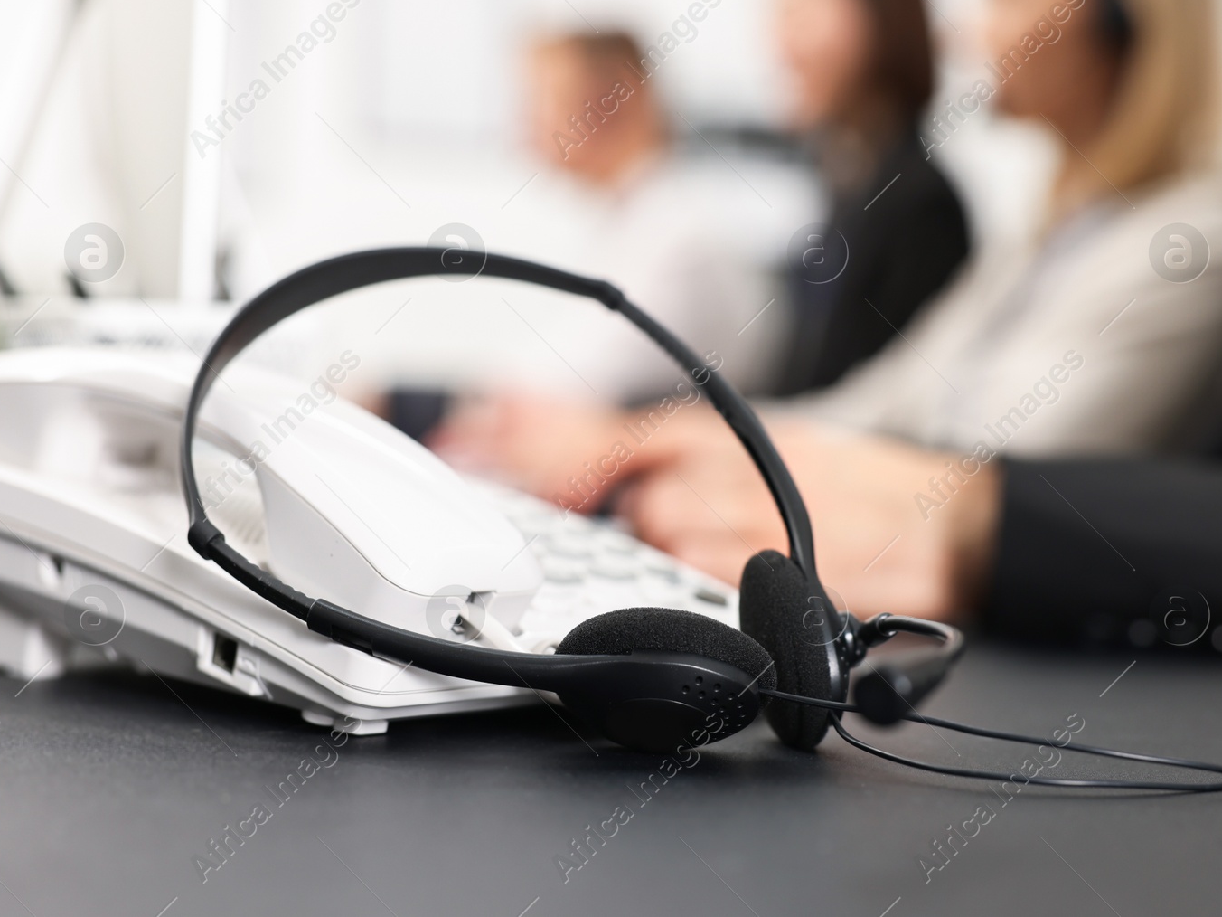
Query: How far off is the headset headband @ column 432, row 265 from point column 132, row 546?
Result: 11.2 centimeters
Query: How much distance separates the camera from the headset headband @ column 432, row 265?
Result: 36.6 centimeters
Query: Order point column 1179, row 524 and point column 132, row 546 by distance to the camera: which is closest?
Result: point column 132, row 546
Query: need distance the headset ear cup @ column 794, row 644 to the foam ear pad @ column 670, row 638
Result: 3.6 centimeters
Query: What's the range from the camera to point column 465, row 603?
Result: 32.5 centimeters
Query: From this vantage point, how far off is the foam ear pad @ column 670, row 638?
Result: 31.1 centimeters
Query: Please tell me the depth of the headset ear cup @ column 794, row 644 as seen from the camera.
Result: 32.7 centimeters
